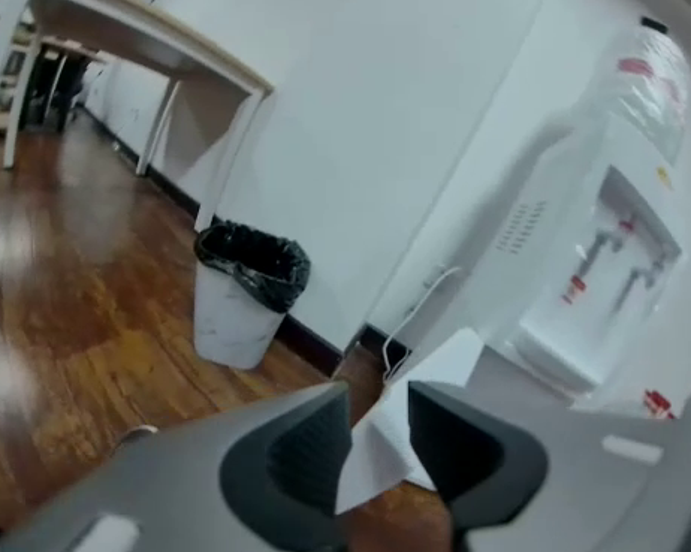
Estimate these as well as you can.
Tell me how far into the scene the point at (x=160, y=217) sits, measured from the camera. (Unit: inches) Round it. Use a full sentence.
The estimated depth of the point at (x=160, y=217) from the camera is 32 inches.

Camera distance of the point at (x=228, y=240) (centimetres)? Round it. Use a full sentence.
The point at (x=228, y=240) has a depth from the camera of 46 centimetres.

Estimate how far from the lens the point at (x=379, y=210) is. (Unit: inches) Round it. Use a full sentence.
Along the camera's viewing axis, the point at (x=379, y=210) is 18 inches out.

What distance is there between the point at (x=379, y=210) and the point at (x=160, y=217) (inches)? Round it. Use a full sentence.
The direct distance between the point at (x=379, y=210) and the point at (x=160, y=217) works out to 37 inches.

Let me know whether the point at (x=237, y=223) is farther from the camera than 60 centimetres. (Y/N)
N

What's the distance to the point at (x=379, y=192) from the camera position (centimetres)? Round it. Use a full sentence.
The range from the camera to the point at (x=379, y=192) is 46 centimetres.

